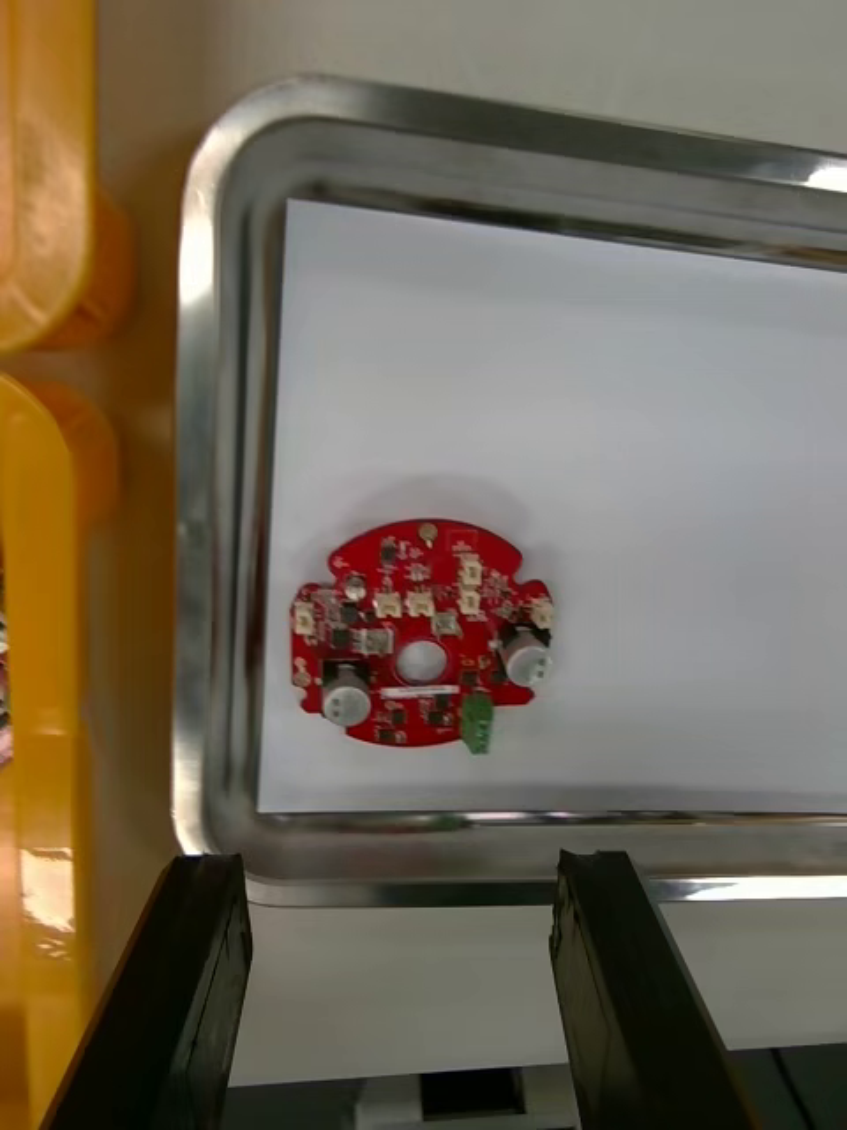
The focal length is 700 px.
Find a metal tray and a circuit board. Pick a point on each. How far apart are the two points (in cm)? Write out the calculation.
Metal tray: pixel (233, 214), depth ≈ 19.5 cm
Circuit board: pixel (422, 629), depth ≈ 24.0 cm
Difference in the image plane ≈ 13.4 cm
Depth difference = 24.0 - 19.5 = 4.5 cm
Straight-line distance = sqrt(difference in the image plane^2 + depth difference^2) = sqrt(13.4^2 + 4.5^2) = 14.1 cm
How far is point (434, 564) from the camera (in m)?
0.23
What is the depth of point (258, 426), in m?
0.23
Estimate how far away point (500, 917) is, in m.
0.29
